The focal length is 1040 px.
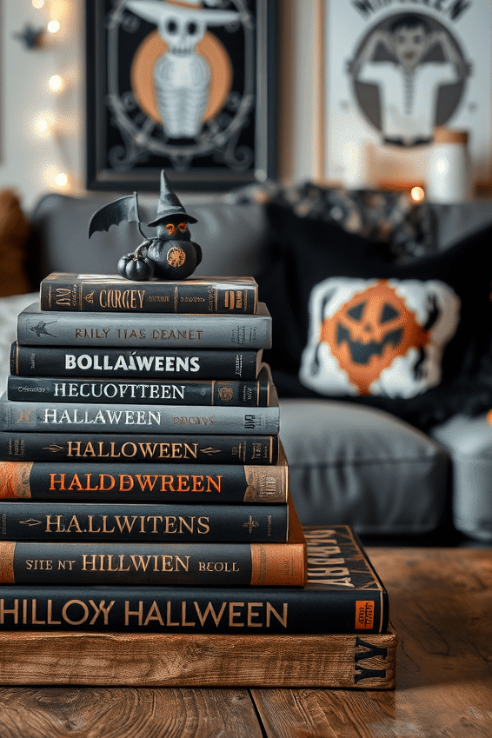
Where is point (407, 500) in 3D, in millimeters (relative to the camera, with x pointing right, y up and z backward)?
(279, -228, -1820)

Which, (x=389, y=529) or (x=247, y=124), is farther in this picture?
(x=247, y=124)

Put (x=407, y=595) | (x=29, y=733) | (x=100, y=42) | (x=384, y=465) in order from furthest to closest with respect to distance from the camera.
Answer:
(x=100, y=42) → (x=384, y=465) → (x=407, y=595) → (x=29, y=733)

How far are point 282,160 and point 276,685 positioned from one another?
2.35 metres

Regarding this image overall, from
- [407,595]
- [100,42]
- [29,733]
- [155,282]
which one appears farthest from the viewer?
[100,42]

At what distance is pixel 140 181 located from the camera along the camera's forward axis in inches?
116

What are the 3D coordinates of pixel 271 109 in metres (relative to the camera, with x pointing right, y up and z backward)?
(0.07, 0.73, -2.94)

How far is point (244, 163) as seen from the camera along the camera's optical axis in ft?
9.74

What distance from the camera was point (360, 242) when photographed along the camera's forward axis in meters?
2.30

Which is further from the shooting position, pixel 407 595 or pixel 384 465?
pixel 384 465

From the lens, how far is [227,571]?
31.2 inches

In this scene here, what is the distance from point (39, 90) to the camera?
291cm

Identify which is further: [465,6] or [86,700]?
[465,6]

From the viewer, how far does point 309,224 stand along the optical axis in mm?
2315

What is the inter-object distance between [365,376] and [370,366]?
0.08ft

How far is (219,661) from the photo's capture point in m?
0.79

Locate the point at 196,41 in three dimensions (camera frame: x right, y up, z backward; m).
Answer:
(-0.14, 0.93, -2.93)

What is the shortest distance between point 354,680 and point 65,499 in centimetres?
26

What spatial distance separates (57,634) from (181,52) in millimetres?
2409

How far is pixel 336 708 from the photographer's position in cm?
77

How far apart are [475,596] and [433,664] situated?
0.19 meters

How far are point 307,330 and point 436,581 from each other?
1.22m

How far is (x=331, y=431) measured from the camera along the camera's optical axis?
1.83m
